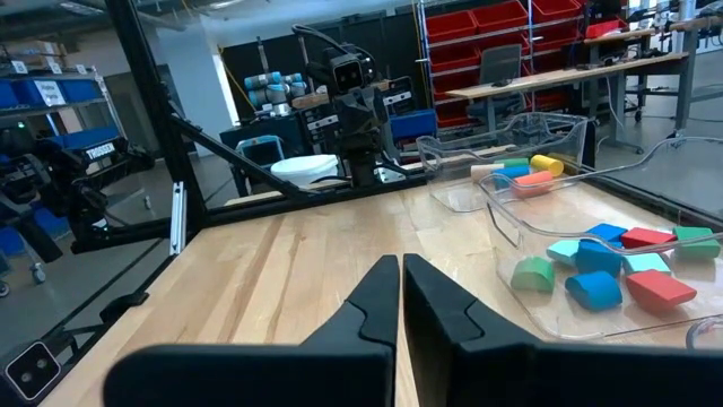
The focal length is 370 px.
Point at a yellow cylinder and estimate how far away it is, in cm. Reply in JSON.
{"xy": [543, 163], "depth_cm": 66.3}
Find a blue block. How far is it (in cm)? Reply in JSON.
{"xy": [593, 288], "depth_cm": 33.1}
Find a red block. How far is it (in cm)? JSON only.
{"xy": [659, 293], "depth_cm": 30.3}
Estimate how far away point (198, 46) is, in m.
4.571
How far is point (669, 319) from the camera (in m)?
0.306
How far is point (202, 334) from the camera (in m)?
0.415
